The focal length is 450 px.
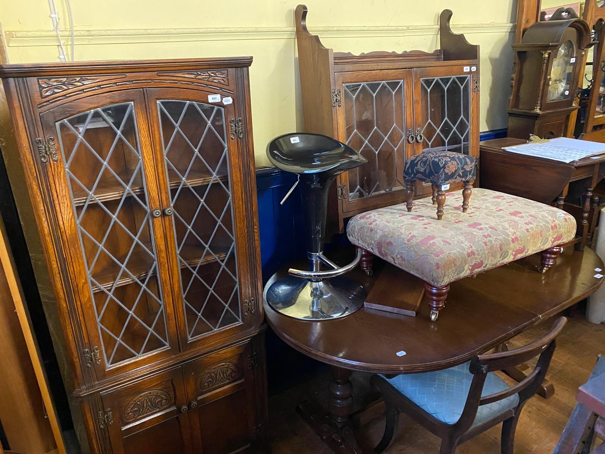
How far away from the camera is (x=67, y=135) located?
1.18 meters

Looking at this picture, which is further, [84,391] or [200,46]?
[200,46]

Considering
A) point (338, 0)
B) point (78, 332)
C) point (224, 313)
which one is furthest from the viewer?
point (338, 0)

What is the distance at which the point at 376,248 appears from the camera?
5.51 ft

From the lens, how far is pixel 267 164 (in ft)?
6.41

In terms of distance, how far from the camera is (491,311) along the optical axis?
1573 millimetres

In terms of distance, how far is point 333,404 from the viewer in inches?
69.4

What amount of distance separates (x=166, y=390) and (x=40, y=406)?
47 centimetres

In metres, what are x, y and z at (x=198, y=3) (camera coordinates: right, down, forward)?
(-0.38, -0.81, 1.65)

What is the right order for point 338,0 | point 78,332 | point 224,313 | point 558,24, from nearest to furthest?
point 78,332 < point 224,313 < point 338,0 < point 558,24

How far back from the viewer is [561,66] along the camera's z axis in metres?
2.45

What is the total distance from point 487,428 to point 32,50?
192 centimetres

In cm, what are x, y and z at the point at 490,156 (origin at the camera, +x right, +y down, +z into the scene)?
(92, -35, 223)

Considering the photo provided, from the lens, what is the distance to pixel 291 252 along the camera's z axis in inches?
83.6

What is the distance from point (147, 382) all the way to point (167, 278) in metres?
0.37

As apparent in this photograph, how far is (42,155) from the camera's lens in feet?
3.75

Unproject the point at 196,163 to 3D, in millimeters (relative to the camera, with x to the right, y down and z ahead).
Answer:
(-329, -198, 1401)

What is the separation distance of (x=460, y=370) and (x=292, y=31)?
1.47 metres

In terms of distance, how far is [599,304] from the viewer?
258 cm

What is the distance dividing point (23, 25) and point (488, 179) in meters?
2.03

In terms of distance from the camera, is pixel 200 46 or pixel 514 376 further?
pixel 514 376

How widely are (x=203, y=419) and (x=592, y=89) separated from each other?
2.75m
